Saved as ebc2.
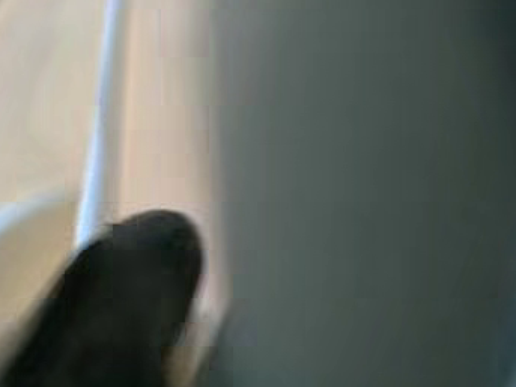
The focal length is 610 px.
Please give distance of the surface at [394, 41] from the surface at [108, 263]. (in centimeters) 4.1 centimeters
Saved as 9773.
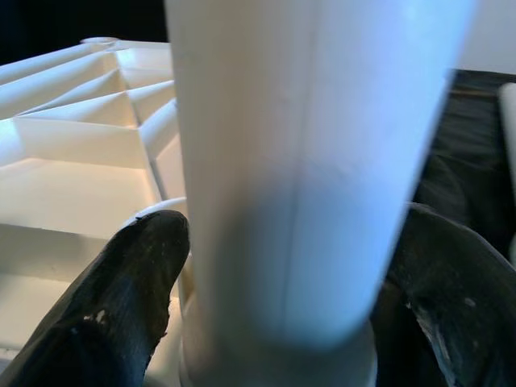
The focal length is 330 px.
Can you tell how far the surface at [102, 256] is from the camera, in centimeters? 6.9 centimeters
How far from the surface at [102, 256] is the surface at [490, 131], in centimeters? 38.8 centimeters
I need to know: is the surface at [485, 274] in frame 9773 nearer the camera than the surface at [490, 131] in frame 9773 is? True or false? true
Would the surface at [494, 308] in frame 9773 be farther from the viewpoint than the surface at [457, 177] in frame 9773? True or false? false
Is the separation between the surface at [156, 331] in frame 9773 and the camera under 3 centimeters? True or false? false
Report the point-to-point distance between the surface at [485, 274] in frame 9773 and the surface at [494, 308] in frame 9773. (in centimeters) 0.6 centimeters
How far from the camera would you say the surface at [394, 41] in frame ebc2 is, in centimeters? 5.6 centimeters
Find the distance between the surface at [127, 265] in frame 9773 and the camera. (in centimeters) 6.6 centimeters
